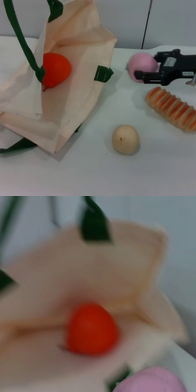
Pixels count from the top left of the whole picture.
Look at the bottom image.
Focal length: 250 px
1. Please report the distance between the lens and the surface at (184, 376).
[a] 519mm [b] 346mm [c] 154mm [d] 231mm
[b] 346mm
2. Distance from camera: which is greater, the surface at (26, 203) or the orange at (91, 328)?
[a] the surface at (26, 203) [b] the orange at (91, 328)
[a] the surface at (26, 203)
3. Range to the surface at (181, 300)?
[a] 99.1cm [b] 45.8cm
[b] 45.8cm
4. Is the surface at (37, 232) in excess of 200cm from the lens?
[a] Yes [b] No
[b] No
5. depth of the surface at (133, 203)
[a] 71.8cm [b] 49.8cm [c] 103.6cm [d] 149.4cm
[b] 49.8cm
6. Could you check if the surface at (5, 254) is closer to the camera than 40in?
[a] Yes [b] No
[a] Yes
